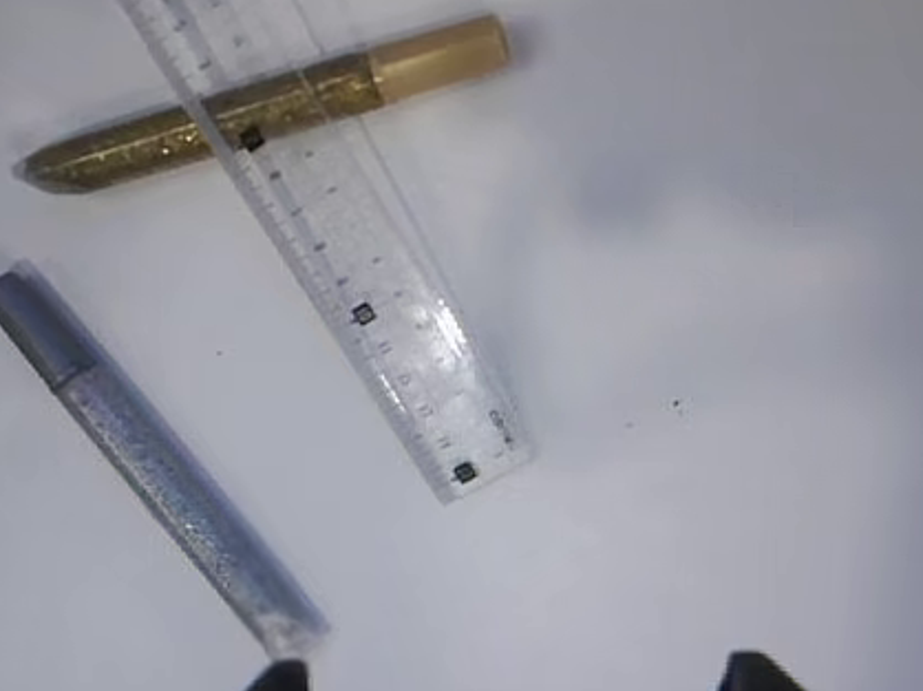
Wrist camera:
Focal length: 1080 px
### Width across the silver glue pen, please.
18mm.

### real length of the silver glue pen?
132mm.

